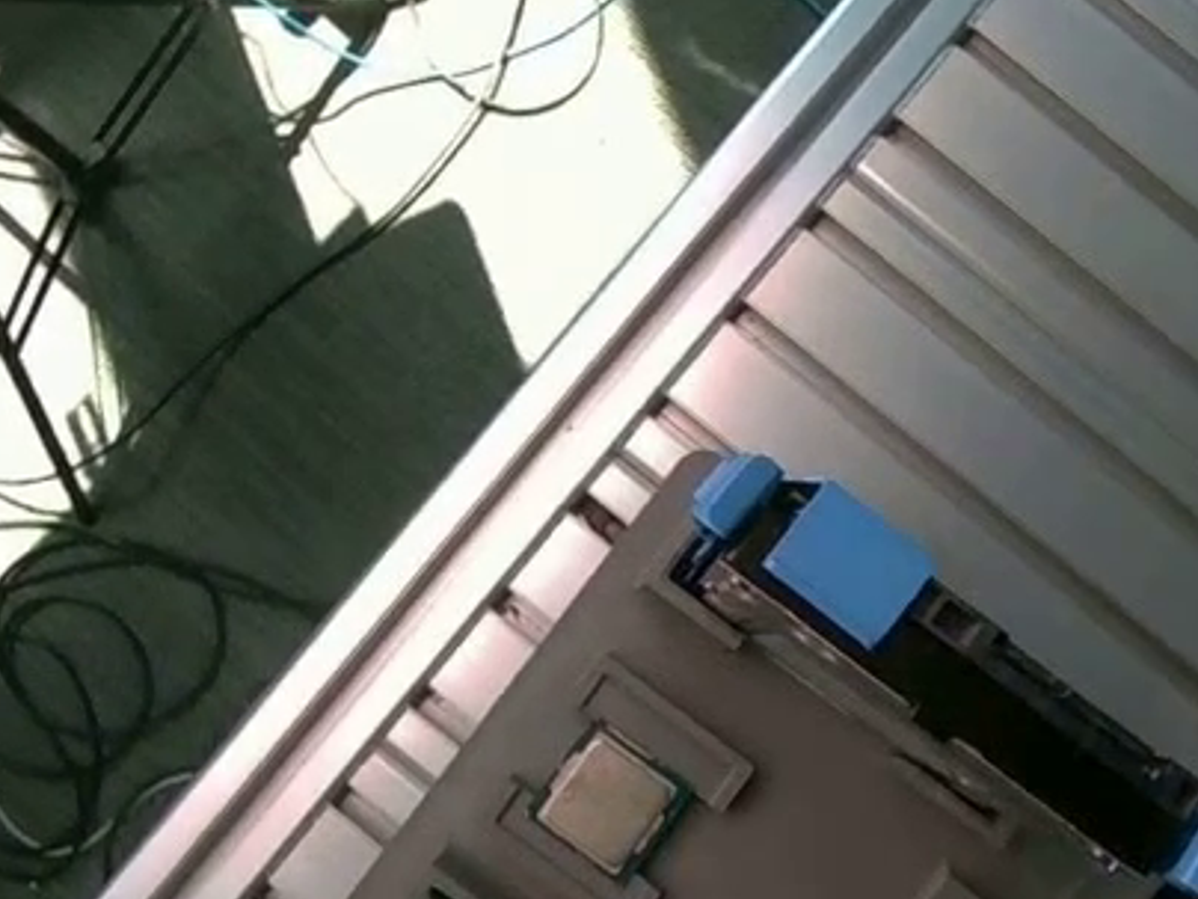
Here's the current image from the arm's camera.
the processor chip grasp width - 35 mm.
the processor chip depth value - 353 mm.
